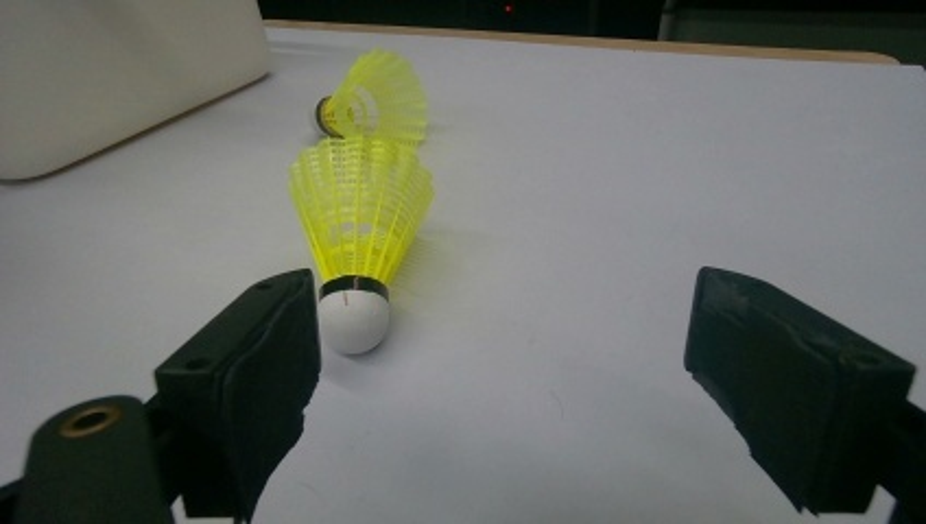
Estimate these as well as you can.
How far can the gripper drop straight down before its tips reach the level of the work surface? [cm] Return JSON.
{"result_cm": 6.4}
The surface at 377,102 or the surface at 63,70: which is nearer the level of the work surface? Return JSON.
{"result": "surface at 377,102"}
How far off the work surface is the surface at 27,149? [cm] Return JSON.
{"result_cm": 2.3}
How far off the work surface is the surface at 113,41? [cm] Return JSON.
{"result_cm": 6.7}
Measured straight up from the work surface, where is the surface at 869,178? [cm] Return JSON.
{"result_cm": 0.0}
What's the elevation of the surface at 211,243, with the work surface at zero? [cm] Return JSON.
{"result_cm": 0.0}
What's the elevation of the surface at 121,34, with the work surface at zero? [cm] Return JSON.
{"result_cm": 7.0}
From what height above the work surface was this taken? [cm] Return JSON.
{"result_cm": 14.3}
